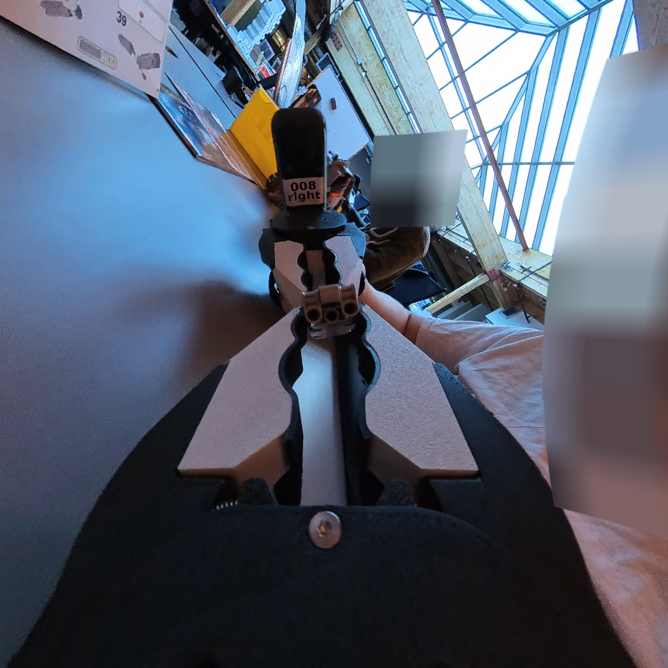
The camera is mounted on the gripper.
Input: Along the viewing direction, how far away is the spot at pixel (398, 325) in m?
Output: Roughly 0.507m
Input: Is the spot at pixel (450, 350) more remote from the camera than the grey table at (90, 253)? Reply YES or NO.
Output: YES
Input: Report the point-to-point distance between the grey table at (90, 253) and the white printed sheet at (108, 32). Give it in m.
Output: Roughly 0.245m
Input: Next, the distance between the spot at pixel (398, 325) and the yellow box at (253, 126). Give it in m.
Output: Roughly 0.510m
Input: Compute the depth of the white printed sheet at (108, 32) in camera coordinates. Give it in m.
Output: Roughly 0.239m
